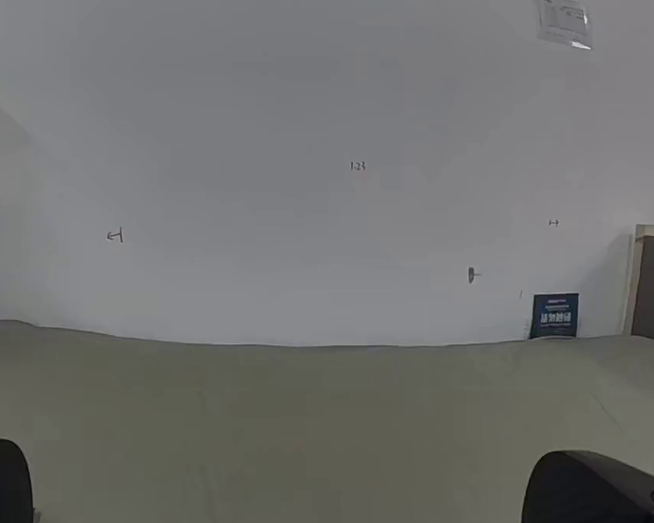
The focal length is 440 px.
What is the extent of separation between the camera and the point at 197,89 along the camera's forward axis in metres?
1.04

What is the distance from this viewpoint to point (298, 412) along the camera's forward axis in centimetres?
74.2

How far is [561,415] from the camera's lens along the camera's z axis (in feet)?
2.35

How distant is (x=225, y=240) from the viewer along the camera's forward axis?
43.49 inches

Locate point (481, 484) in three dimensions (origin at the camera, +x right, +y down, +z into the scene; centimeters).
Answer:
(21.8, 30.6, 53.7)

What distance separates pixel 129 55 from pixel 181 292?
65.7 centimetres

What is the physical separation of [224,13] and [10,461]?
118.1cm

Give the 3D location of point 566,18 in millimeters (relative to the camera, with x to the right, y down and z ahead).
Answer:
(776, -746, 1122)

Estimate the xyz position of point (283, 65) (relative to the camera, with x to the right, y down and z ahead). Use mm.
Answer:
(-105, -505, 1053)

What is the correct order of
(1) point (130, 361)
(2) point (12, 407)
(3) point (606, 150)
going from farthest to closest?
1. (3) point (606, 150)
2. (1) point (130, 361)
3. (2) point (12, 407)

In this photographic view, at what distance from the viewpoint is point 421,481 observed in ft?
1.80

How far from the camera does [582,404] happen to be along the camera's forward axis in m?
0.75

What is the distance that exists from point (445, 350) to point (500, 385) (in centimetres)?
24.8

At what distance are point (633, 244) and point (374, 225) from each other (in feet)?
2.88

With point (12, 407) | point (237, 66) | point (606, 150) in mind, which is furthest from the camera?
point (606, 150)

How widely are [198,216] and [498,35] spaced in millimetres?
989

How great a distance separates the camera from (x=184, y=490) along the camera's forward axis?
49.3cm

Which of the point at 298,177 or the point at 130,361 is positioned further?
the point at 298,177

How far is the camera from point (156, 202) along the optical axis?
107.1 cm

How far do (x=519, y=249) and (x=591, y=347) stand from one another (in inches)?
13.71

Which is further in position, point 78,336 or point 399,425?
point 78,336

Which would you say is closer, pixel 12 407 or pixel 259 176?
pixel 12 407

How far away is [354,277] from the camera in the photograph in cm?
115.6
